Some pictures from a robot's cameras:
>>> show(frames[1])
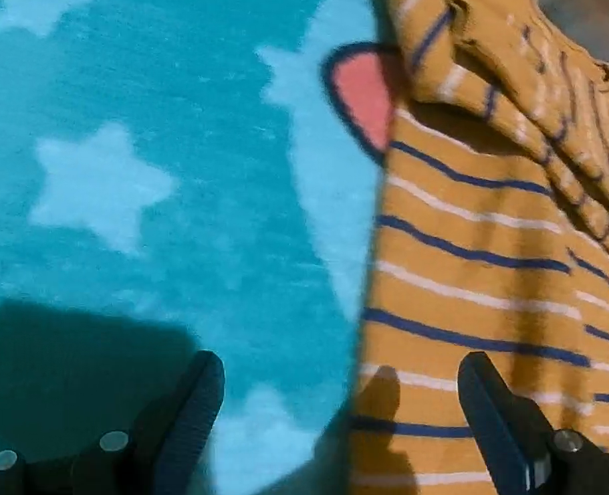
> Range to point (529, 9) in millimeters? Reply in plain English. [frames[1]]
284mm or so.
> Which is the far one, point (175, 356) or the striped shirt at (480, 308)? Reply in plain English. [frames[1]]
The striped shirt at (480, 308) is more distant.
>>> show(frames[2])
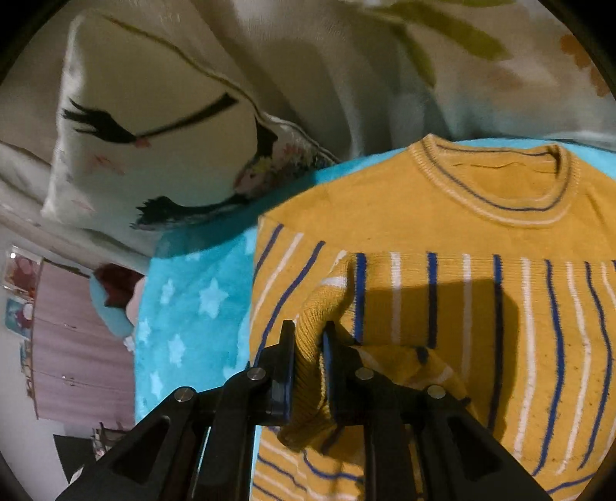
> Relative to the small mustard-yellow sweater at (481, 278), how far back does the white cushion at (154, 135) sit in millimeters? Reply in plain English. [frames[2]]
That's about 30mm.
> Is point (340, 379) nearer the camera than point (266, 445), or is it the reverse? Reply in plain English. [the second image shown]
Point (340, 379).
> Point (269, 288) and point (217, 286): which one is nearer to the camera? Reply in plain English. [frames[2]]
Point (269, 288) is the nearer one.
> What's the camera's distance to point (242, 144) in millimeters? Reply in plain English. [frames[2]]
Roughly 189mm.
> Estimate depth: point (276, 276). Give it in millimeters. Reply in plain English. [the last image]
189mm or so.
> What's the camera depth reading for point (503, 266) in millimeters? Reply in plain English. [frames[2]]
Its depth is about 98mm.
